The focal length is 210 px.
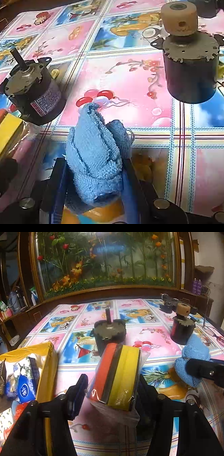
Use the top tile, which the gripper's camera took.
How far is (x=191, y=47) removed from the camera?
178 millimetres

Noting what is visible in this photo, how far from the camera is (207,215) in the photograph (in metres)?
0.133

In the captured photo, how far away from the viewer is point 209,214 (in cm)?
13.2

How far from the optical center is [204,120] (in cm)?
18.8

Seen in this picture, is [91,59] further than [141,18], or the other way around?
[141,18]

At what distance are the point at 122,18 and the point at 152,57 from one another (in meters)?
0.153

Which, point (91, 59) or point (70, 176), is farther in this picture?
point (91, 59)

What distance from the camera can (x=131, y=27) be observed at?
344 mm

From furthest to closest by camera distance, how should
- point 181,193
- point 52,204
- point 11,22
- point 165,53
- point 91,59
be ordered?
point 11,22
point 91,59
point 165,53
point 181,193
point 52,204

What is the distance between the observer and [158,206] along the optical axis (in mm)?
76

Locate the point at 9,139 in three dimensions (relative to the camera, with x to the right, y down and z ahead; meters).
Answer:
(-0.085, 0.023, 0.157)

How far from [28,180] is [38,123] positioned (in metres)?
0.072

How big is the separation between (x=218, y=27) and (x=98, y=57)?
204 mm

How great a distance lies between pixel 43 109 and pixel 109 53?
137mm

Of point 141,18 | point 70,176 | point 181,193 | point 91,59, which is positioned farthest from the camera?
point 141,18

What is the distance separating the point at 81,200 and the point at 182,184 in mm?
90

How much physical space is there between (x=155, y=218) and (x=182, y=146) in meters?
0.116

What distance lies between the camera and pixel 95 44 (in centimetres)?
33.3

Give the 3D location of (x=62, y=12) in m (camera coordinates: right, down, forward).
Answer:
(-0.134, -0.280, 0.516)

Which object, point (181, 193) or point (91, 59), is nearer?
point (181, 193)

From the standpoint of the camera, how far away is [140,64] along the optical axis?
268mm

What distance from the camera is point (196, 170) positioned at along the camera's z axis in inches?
6.29

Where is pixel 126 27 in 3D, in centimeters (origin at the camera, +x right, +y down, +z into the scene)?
(2.8, -15.2, 34.8)
